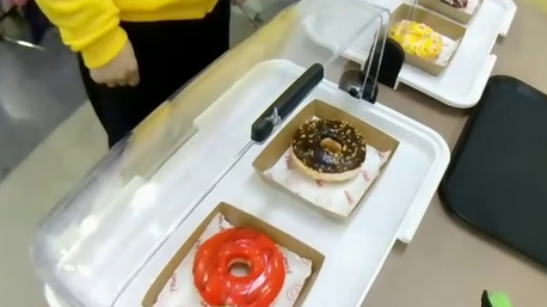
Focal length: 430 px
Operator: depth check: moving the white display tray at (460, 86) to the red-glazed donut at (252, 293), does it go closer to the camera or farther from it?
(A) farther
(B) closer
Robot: B
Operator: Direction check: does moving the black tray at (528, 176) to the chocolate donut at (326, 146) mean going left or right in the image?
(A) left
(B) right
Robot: A
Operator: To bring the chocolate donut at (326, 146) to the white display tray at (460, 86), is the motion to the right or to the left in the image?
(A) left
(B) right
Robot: B
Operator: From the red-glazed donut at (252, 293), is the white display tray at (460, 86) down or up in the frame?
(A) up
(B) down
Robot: A
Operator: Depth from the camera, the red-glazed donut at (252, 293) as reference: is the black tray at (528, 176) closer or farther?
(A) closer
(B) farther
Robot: B
